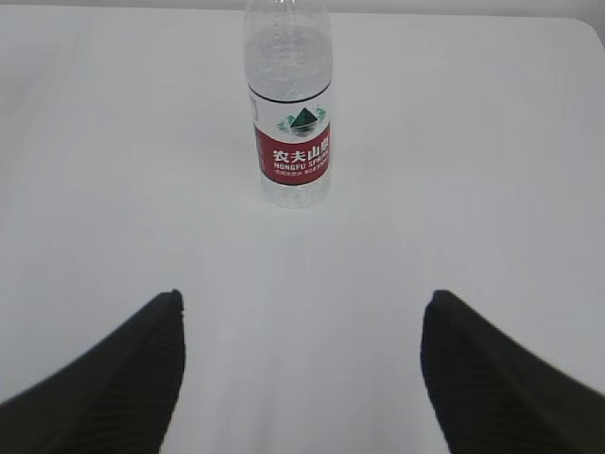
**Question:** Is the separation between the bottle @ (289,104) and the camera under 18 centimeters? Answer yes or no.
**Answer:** No

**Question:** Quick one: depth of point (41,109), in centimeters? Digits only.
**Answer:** 52.9

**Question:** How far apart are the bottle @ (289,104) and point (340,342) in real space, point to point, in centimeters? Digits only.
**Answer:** 18.6

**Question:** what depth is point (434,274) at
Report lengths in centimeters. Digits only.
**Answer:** 39.3

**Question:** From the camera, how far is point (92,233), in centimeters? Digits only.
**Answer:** 42.7

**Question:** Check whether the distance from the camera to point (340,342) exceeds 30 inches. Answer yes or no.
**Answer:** No

